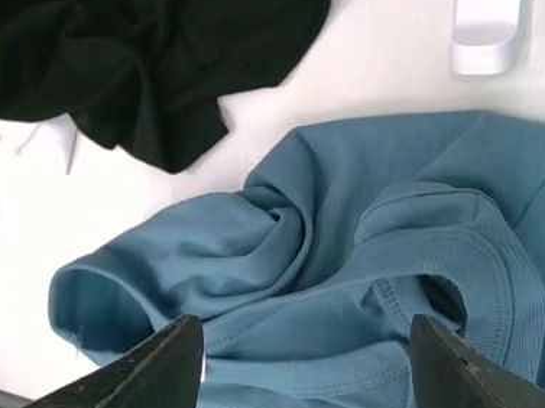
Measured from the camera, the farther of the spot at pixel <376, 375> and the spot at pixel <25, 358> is the spot at pixel <25, 358>.
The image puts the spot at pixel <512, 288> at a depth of 21 cm.
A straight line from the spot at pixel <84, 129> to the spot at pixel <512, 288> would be 27 cm long.
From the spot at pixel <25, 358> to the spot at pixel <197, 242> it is 23 cm.
